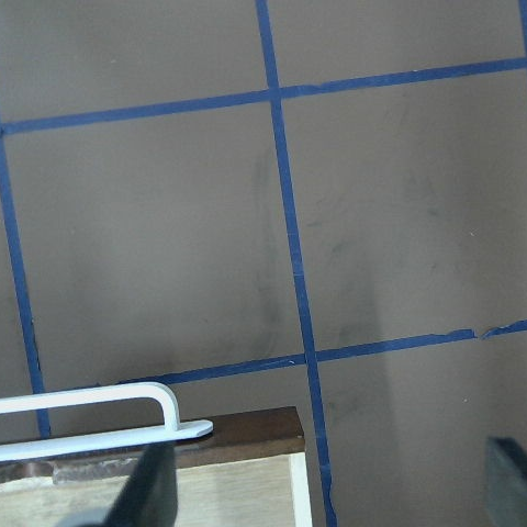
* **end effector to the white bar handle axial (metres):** 0.146
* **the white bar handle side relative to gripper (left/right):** left
